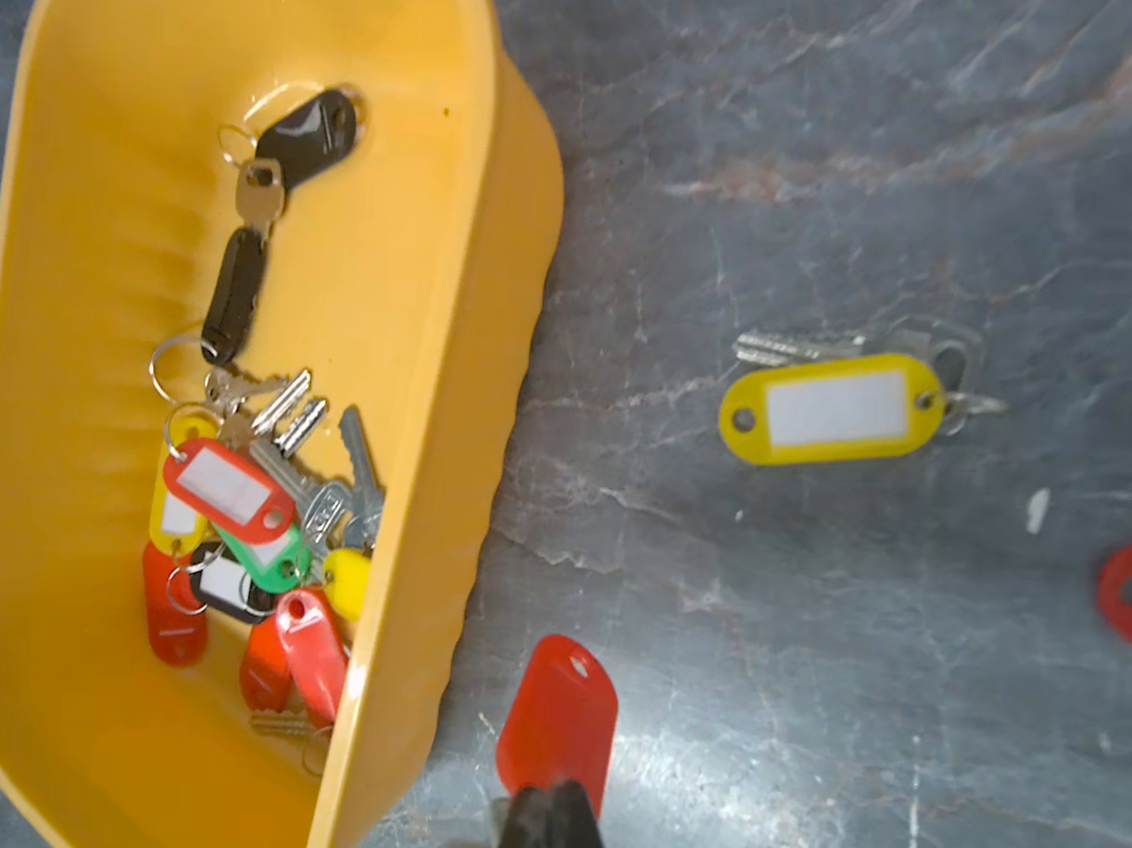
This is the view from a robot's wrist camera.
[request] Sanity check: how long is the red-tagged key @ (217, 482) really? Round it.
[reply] 0.05 meters
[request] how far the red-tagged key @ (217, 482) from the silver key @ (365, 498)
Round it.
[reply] 0.06 meters
